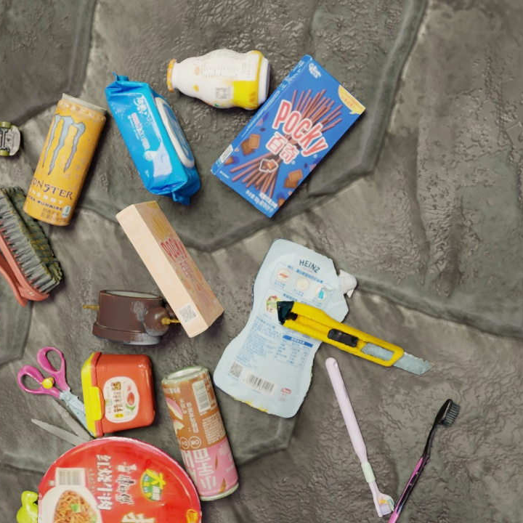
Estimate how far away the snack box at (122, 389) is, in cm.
79.4
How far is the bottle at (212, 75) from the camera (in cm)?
72.6
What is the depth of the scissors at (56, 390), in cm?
84.1
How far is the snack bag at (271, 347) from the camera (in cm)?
75.6
